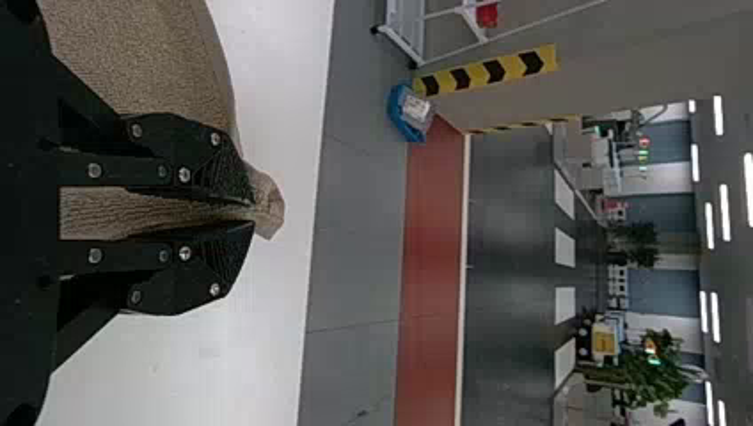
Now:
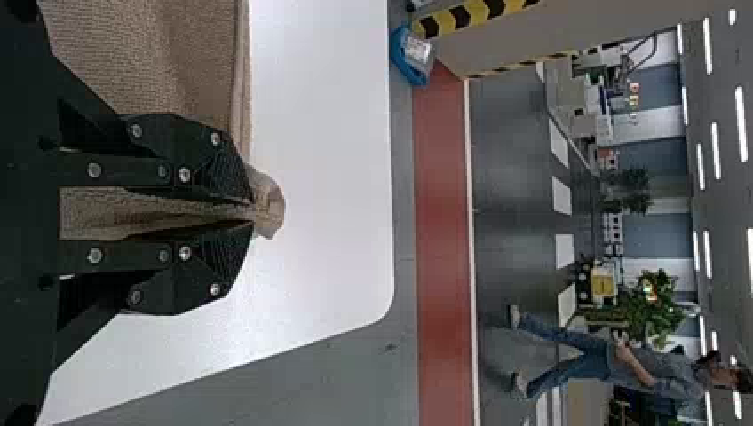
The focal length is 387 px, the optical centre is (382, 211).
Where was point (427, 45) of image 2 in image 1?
[425, 104]
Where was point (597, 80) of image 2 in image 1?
[606, 133]
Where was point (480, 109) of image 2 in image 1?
[481, 162]
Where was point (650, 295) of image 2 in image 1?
[653, 357]
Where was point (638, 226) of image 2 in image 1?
[644, 280]
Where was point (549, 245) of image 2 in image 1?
[548, 299]
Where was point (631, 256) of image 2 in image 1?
[636, 311]
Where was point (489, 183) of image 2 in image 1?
[486, 237]
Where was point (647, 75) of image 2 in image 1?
[658, 129]
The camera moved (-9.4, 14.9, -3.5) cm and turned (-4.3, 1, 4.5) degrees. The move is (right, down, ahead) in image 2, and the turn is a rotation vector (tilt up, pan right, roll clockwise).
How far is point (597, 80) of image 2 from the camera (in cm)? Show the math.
In image 1: (606, 133)
Lens distortion: small
Corrected for the turn = (606, 133) rotated by (4.3, -1, -4.5) degrees = (593, 86)
Shift in y = 86 - 80 = 6 px, too small to triangulate
Estimated depth: about 869.6 cm
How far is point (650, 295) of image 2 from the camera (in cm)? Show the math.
In image 1: (653, 357)
Lens distortion: small
Corrected for the turn = (653, 357) rotated by (4.3, -1, -4.5) degrees = (646, 303)
Shift in y = 303 - 295 = 8 px, too small to triangulate
Estimated depth: about 767.2 cm
